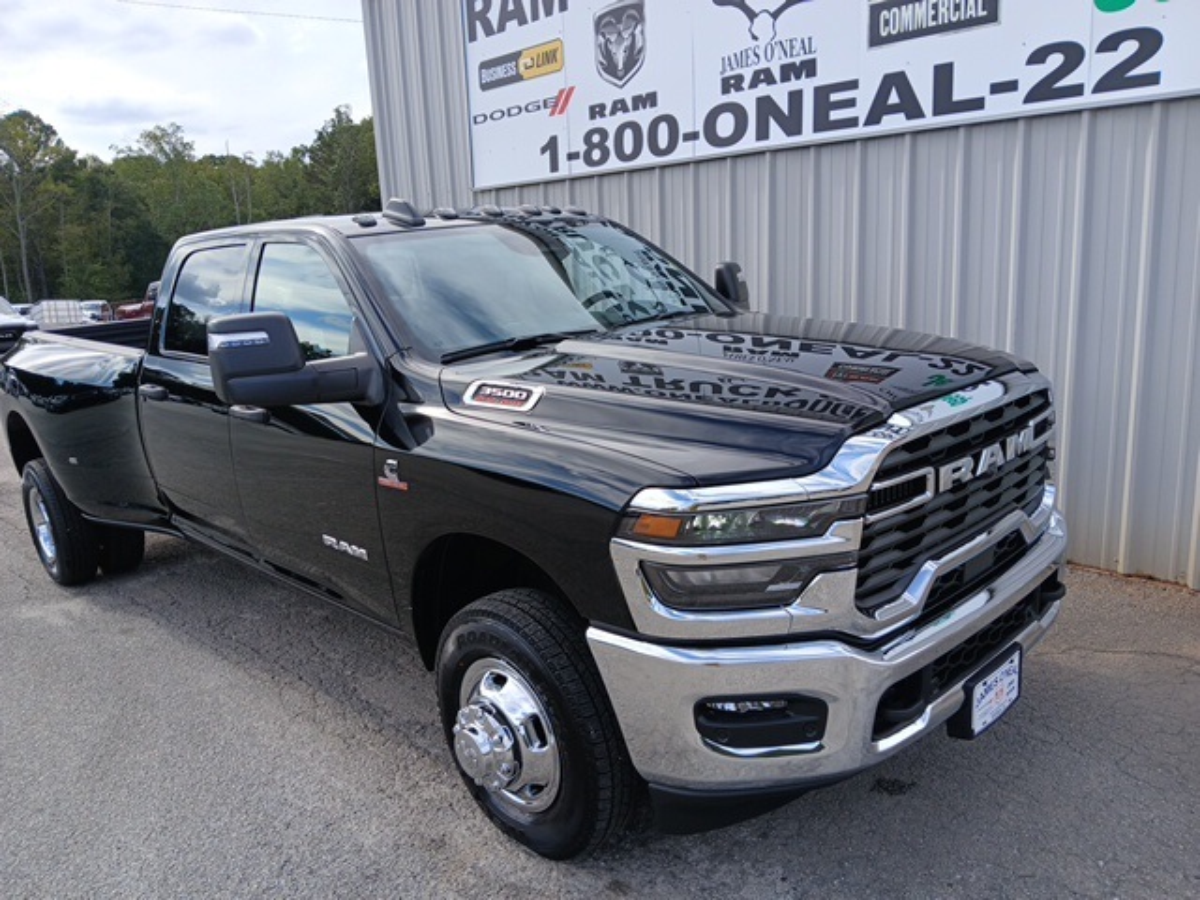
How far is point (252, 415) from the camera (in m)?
3.57
